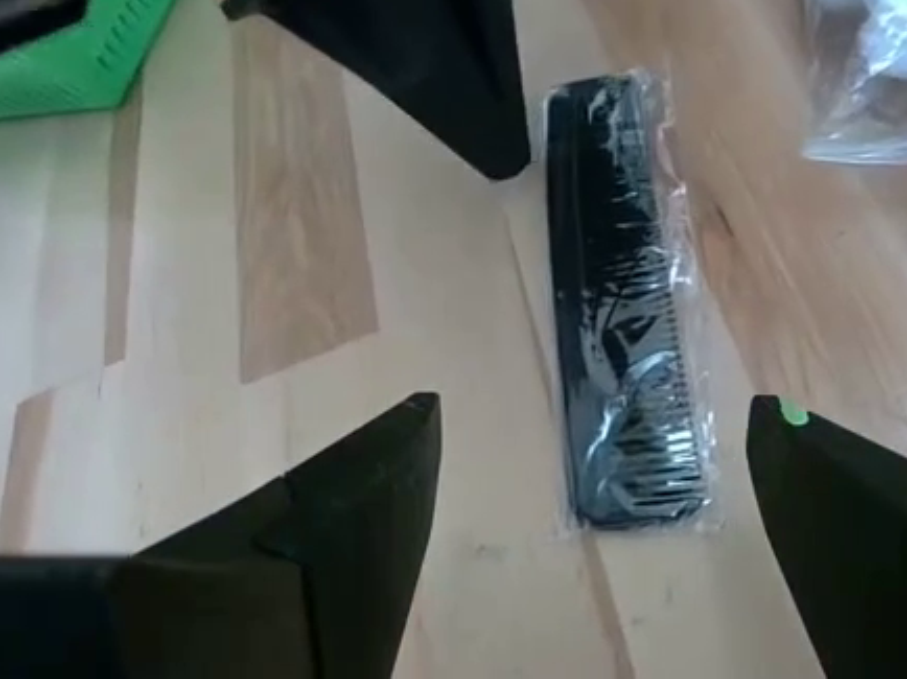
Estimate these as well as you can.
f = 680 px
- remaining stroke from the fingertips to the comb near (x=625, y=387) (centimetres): 4.7
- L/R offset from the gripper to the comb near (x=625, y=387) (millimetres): right by 11
